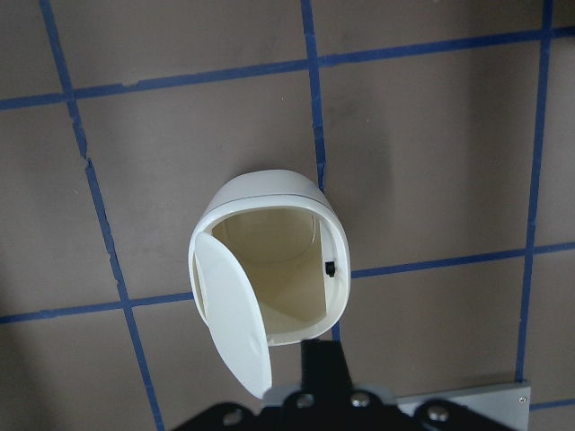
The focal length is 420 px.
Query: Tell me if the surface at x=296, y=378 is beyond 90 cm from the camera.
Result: no
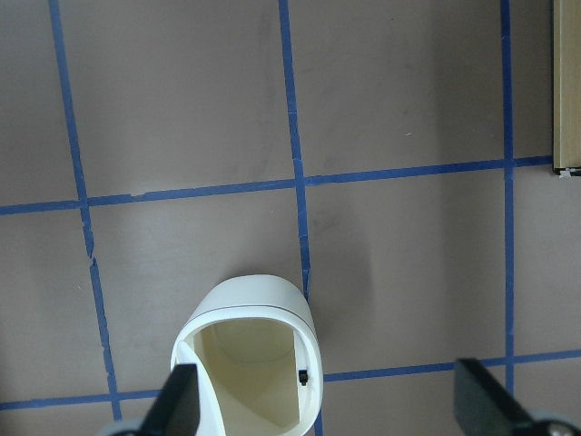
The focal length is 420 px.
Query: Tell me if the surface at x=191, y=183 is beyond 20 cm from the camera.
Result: yes
